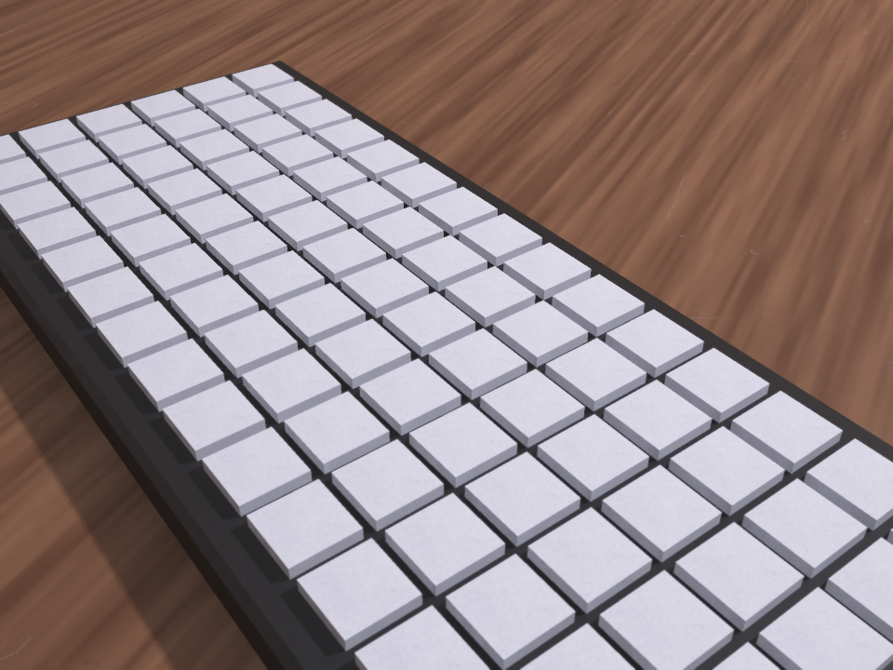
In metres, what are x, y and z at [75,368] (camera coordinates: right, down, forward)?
(-0.086, 0.008, 0.232)

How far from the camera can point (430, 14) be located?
17.78 inches

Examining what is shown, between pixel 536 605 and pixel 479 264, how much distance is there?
0.11 metres

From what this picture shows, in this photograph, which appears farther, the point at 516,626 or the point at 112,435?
the point at 112,435

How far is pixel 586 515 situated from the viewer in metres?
0.19

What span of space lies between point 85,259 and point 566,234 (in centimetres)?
13.8

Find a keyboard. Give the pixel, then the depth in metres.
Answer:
(428,405), 0.215 metres

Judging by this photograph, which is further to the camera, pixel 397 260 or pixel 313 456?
pixel 397 260

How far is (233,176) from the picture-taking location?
296 mm

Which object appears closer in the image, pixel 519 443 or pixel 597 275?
pixel 519 443

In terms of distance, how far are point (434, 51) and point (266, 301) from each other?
20.5cm

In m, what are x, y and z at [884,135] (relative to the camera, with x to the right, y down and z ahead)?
(0.156, -0.071, 0.355)

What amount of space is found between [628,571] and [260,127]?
7.95 inches

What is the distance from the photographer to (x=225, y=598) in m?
0.19

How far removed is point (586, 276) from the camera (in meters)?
0.26

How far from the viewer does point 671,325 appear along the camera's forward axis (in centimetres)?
23.8

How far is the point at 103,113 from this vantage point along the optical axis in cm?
33.0

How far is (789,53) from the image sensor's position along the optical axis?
415 millimetres
